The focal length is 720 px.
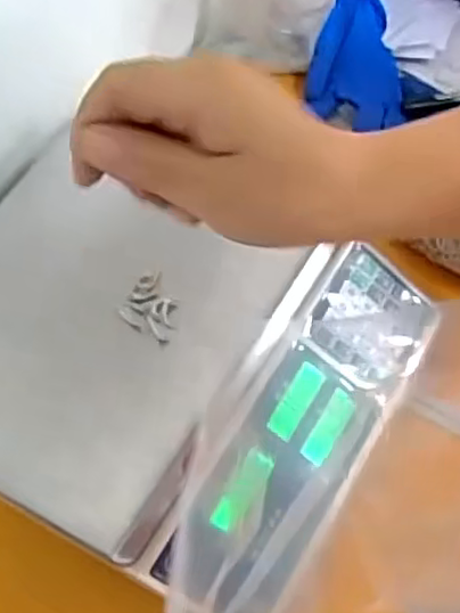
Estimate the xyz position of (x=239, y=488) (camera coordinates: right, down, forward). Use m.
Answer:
(0.006, 0.120, 0.461)

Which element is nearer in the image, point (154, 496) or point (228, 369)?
point (154, 496)

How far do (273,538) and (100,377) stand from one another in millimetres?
156

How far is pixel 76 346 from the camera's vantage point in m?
0.482

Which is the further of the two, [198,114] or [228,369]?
[228,369]

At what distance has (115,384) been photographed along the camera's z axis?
471 millimetres

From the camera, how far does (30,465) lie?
448 millimetres

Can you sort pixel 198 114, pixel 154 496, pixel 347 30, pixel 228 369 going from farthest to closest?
1. pixel 347 30
2. pixel 228 369
3. pixel 154 496
4. pixel 198 114

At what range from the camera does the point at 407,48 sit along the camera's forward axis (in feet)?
2.351

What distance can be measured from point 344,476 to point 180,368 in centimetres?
13.8

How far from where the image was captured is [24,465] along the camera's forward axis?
448 millimetres

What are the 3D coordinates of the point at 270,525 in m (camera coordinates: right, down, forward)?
(0.027, 0.148, 0.466)

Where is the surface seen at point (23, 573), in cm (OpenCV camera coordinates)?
(-14.8, 19.4, 51.4)

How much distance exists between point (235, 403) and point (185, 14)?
434mm

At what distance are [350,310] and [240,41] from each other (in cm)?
33.7

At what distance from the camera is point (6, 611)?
503 mm

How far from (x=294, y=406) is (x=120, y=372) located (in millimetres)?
119

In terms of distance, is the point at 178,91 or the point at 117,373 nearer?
the point at 178,91

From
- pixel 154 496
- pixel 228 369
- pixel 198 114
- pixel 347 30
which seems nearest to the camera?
pixel 198 114

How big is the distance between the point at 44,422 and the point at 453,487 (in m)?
0.287

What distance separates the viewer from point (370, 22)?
0.699 metres

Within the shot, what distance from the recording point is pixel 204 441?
460mm

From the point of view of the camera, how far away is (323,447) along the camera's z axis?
49.3cm
